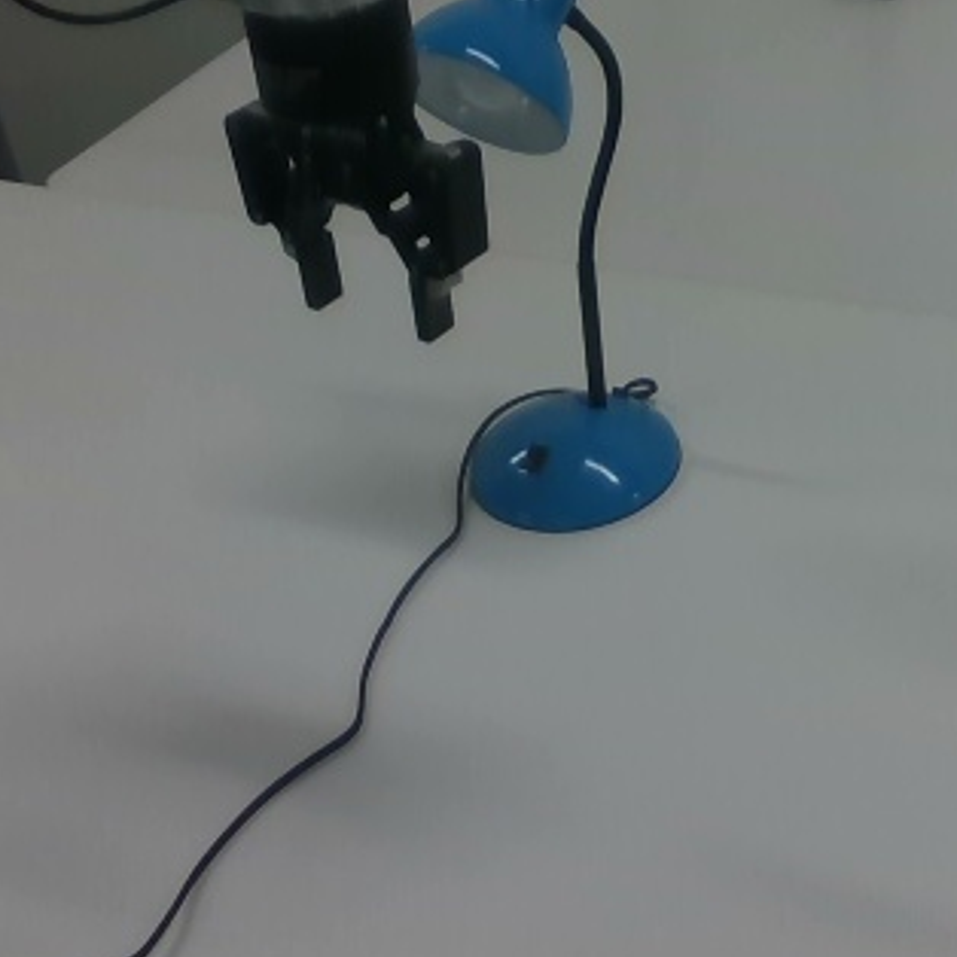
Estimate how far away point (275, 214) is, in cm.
92.7
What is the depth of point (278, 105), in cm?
84.0
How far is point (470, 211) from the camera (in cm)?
85.8
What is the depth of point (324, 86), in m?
0.826
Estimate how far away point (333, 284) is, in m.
0.947
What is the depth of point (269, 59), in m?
0.830
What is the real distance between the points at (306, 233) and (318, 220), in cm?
1.0
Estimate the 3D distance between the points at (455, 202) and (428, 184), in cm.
1.5
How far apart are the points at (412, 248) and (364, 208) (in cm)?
2.9
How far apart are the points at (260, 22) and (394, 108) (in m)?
0.071
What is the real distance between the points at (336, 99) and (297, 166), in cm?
6.2
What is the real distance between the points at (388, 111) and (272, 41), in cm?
6.0
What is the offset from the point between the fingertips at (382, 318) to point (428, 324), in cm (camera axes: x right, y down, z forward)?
2.6, 0.4, -3.5
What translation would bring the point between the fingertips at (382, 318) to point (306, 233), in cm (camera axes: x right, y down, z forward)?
-3.7, -4.2, -0.6
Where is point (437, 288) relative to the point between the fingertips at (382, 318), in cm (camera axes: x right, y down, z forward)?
3.2, -1.3, -4.6
